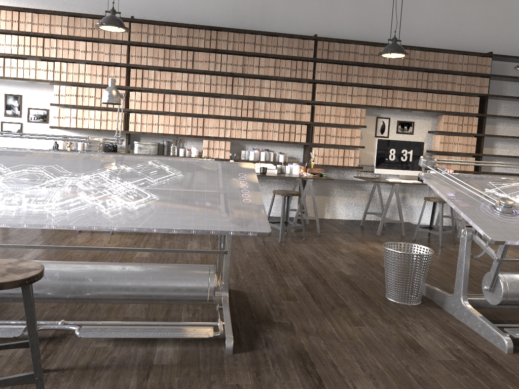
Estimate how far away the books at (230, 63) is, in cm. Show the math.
Endpoints: (230, 54), (229, 72)
True span ≈ 22.4 cm
Apparent span = √((230 - 229)² + (72 - 54)²) = 18 px
Focal length ≈ 450 px
Depth = focal length × true span / apparent span = 450 × 22.4 / 18 = 560.0 cm
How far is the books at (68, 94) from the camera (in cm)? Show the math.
Endpoints: (68, 86), (68, 104)
True span ≈ 22.7 cm
Apparent span = 104 - 86 = 18 px
Depth = focal length × true span / apparent span = 450 × 22.7 / 18 = 567.5 cm
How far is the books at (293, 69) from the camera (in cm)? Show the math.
Endpoints: (294, 60), (293, 77)
True span ≈ 22.8 cm
Apparent span = √((294 - 293)² + (77 - 60)²) = 17 px
Depth = focal length × true span / apparent span = 450 × 22.8 / 17 = 603.5 cm
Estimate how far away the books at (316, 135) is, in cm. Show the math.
Endpoints: (316, 126), (315, 143)
True span ≈ 22.7 cm
Apparent span = √((316 - 315)² + (143 - 126)²) = 17 px
Depth = focal length × true span / apparent span = 450 × 22.7 / 17 = 600.9 cm
